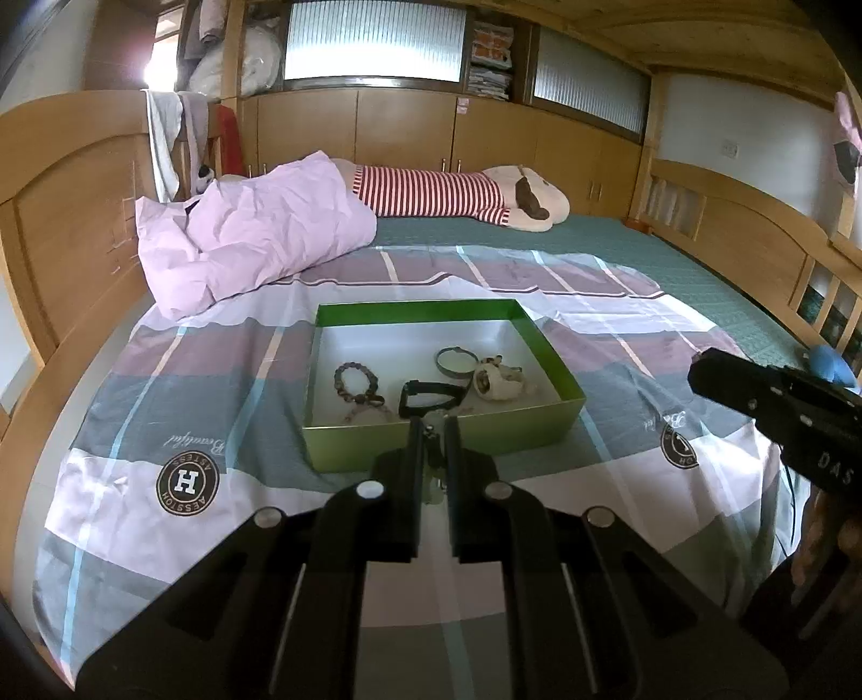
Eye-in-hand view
- If a level laser beam moves downward across the image from its top, which of the striped plush toy or the round badge does it cross first?
= the striped plush toy
- Sweeping your eyes across the image from right to left, which do you reach first, the round badge or the white watch?
= the white watch
